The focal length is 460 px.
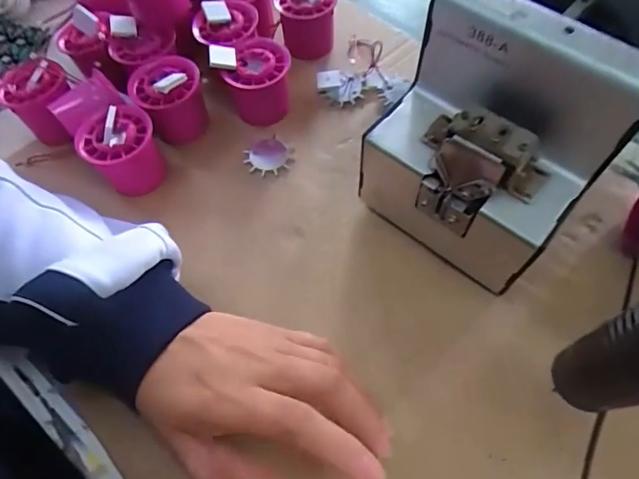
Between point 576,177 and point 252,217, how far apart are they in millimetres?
225

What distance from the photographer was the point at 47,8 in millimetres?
519

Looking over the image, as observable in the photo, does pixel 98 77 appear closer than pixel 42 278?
No

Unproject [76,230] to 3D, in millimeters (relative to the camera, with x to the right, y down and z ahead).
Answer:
(-160, -6, 299)

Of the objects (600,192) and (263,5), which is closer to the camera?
(600,192)

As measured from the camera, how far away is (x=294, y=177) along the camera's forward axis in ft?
1.228

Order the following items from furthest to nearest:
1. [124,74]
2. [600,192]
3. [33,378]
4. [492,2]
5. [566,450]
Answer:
[124,74], [600,192], [33,378], [566,450], [492,2]

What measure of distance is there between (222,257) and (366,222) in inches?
4.47

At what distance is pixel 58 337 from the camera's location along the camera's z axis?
0.285 m

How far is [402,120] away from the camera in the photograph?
0.288 meters

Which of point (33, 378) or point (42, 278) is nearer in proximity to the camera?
point (42, 278)

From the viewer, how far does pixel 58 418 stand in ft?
0.971

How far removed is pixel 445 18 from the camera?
248 millimetres

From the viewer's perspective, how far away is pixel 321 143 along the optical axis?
38.4cm

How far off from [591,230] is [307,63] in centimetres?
28.1

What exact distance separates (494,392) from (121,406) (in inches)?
9.34

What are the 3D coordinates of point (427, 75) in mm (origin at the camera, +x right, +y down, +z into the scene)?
(68, -103, 287)

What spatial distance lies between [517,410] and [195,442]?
0.619 feet

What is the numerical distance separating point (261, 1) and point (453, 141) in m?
0.267

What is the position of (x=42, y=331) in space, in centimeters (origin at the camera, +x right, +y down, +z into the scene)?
(-17.5, 5.8, 28.7)

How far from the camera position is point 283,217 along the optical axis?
1.181ft

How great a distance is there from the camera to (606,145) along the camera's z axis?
24.1 cm

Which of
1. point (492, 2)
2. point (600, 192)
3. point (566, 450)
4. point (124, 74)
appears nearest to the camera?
point (492, 2)
